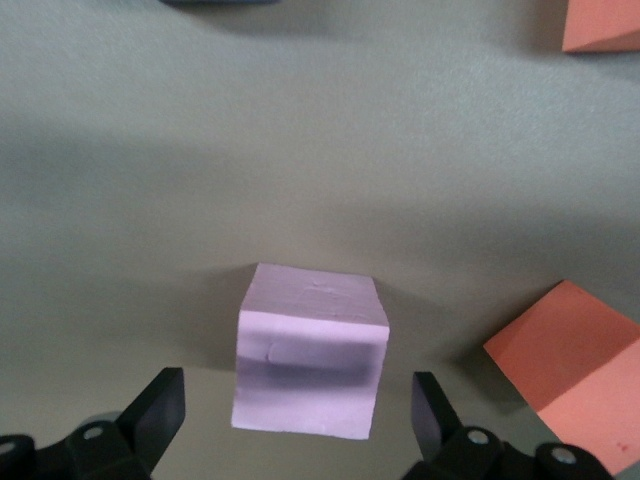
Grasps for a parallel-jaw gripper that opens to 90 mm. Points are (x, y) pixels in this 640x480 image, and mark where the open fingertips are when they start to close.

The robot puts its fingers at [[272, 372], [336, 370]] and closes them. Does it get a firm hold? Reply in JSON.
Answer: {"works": false, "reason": "too_narrow"}

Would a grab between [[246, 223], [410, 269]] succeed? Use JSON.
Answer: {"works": false, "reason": "misses"}

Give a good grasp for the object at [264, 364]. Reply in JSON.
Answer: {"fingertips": [[223, 333], [390, 351]]}

